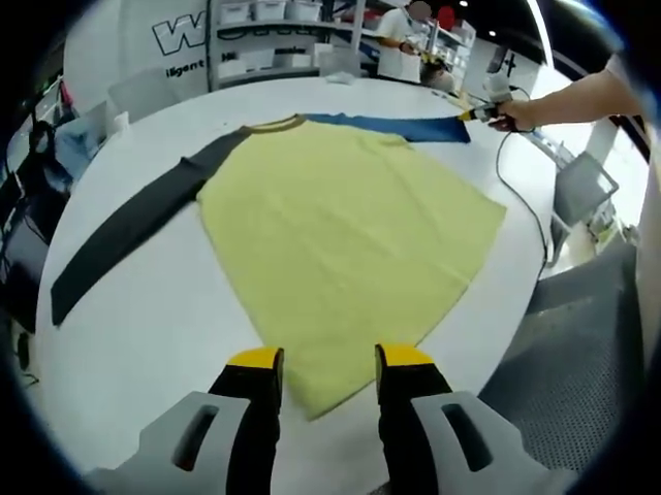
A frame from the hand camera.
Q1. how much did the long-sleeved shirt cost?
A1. Can't tell from the photo.

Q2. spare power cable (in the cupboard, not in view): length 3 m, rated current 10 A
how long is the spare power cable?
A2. The spare power cable is 3 m long.

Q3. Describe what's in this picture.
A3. A long-sleeved shirt with a yellow body, one dark sleeve and one blue sleeve lies spread on a white table, with gripper jaws in the foreground, a hand holding another device at the right, and people and shelves in the background.

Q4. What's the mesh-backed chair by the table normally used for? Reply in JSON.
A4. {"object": "chair", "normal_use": "sitting on"}

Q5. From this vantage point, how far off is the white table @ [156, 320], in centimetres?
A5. 13.1

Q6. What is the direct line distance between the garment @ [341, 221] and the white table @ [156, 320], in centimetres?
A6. 19.7

